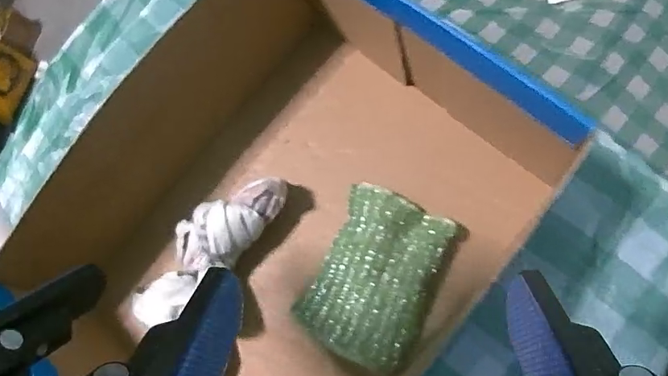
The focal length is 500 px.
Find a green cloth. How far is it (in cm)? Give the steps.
Location: (364, 306)
Endpoints: (339, 354), (413, 204)
Size in the image = √((413 − 339)² + (354 − 204)²) = 167 px
True size ≈ 10.5 cm
Depth = focal length × true size ÷ size in the image = 500 × 10.5 ÷ 167 = 31.4 cm
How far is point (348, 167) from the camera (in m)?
0.339
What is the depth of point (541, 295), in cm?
10.2
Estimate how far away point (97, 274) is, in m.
0.139
